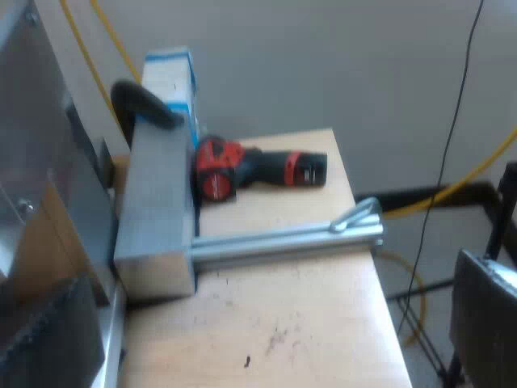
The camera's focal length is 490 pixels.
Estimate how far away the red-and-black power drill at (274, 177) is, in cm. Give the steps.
True size ~ 18.2 cm
Endpoints: (196, 166), (321, 185)
Size in pixels = sqrt((321 - 196)**2 + (185 - 166)**2) = 126 px
Distance from the camera = focal length * true size / size in pixels = 490 * 18.2 / 126 = 70.8 cm
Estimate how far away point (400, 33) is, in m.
1.21
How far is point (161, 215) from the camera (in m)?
0.59
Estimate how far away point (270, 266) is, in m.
0.63
